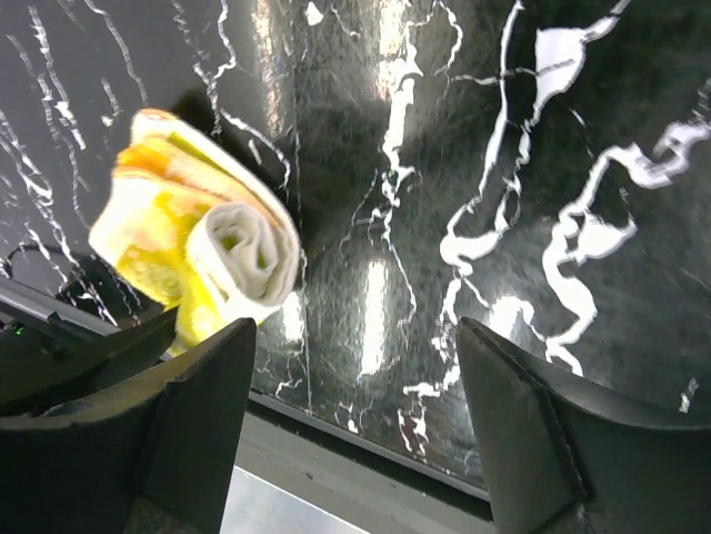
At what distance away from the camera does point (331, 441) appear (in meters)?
0.335

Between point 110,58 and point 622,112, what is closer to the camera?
point 622,112

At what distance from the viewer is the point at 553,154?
14.0cm

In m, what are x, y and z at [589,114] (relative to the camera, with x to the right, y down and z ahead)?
(0.069, -0.047, 0.129)

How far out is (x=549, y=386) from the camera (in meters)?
0.087

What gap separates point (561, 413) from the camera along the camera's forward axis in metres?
0.075

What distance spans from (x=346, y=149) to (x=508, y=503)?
13.1cm

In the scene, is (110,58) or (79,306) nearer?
(110,58)

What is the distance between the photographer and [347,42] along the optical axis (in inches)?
5.77

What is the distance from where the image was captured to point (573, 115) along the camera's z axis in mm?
131

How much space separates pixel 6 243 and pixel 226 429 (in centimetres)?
37.0

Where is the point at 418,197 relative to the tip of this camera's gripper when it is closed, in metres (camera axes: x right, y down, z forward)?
(0.025, -0.049, 0.022)

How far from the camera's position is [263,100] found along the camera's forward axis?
0.174 meters

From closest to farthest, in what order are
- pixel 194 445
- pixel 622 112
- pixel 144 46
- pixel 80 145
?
pixel 194 445 → pixel 622 112 → pixel 144 46 → pixel 80 145

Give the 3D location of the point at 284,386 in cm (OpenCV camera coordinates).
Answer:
(-5.4, 8.2, 31.1)

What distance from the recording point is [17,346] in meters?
0.423

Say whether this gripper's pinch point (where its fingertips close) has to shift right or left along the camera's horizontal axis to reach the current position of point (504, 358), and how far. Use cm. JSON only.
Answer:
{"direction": "right", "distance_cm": 3.7}

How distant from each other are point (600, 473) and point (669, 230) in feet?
0.360

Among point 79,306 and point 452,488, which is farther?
point 79,306

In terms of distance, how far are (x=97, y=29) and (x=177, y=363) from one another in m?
0.169

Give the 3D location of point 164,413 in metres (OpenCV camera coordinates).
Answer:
(-0.037, 0.027, 0.081)

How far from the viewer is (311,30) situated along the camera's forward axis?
14.9 cm

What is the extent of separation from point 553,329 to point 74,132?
0.265 m

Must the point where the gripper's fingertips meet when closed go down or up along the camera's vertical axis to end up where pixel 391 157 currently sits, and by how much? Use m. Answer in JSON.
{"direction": "up", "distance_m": 0.063}

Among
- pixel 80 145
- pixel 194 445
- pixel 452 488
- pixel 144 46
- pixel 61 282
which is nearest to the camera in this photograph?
pixel 194 445

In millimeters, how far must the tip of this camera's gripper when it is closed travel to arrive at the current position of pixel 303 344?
125

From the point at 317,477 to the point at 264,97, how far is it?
323 millimetres
